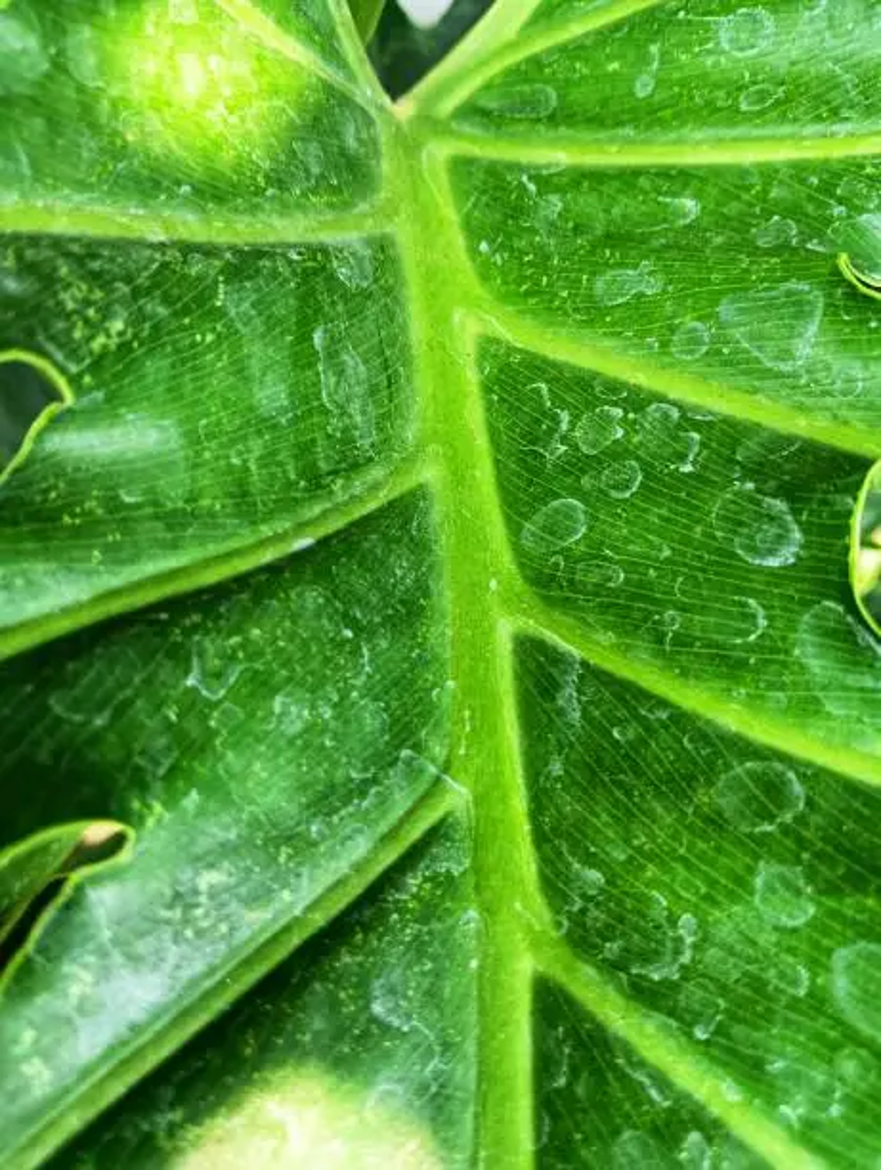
[INFO] gripper opening for the central vein seen at <474, 647>: 1 cm
